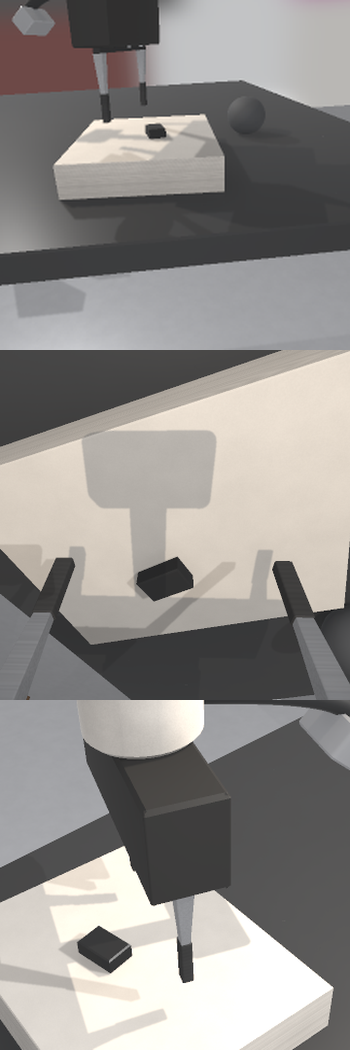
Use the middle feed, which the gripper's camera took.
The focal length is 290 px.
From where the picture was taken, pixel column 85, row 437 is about 13.5cm away.
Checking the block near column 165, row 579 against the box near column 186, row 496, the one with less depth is the box.
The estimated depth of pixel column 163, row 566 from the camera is 18.1cm.
